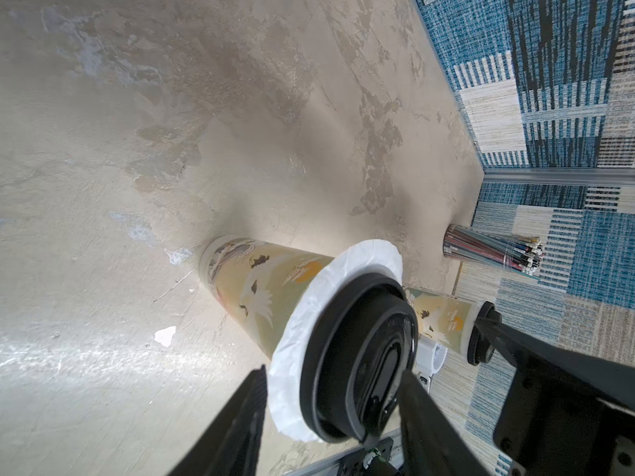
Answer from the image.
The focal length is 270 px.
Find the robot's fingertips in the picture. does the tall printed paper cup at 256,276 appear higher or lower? higher
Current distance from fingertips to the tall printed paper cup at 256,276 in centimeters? 9.8 cm
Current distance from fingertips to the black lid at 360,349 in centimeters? 3.0 cm
